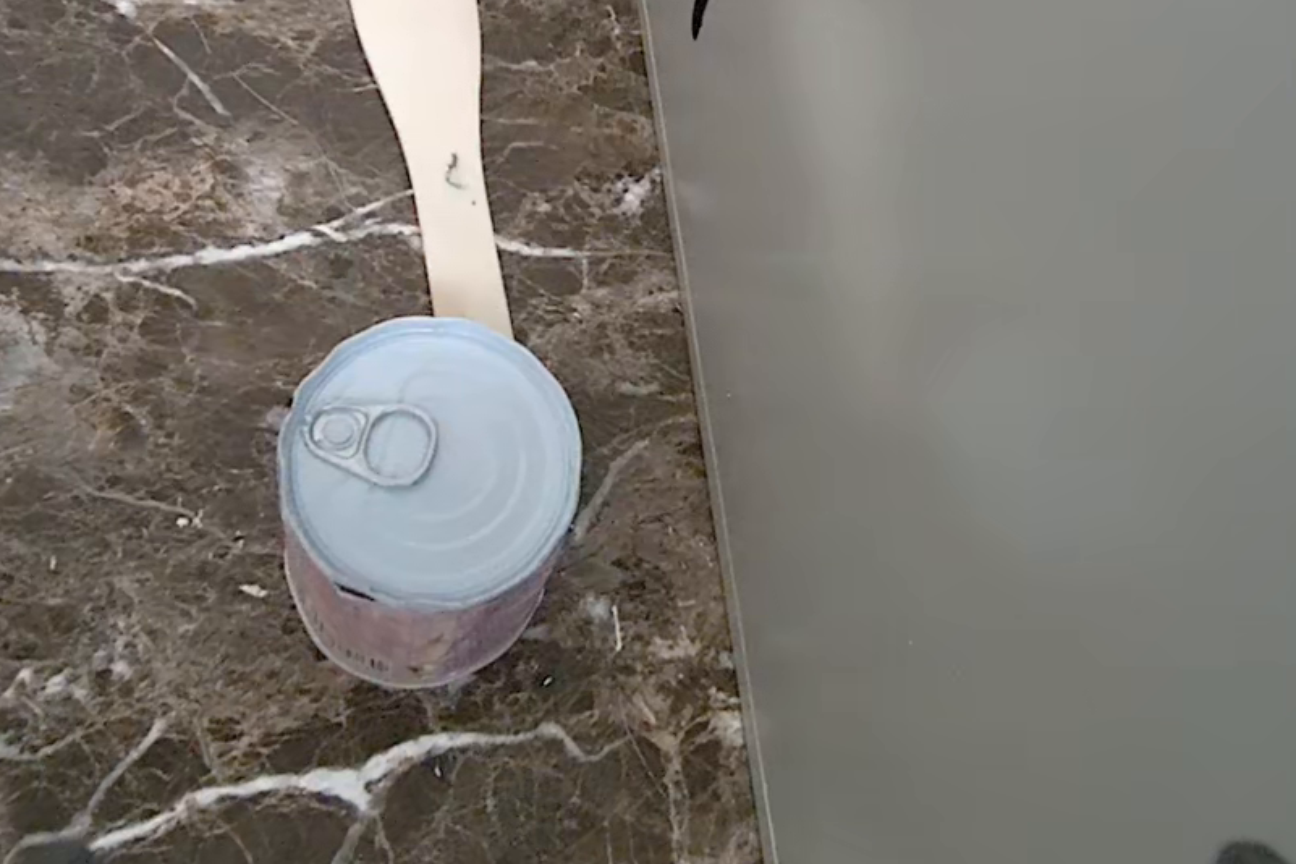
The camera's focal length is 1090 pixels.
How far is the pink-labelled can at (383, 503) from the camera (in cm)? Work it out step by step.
Real size ≈ 7.1 cm
Edges: (280, 503), (576, 503)
Size in pixels = 576 - 280 = 296 px
Distance = focal length * real size / size in pixels = 1090 * 7.1 / 296 = 26.1 cm
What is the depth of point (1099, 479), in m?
0.172
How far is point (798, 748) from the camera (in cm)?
28.0
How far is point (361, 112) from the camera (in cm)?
40.0
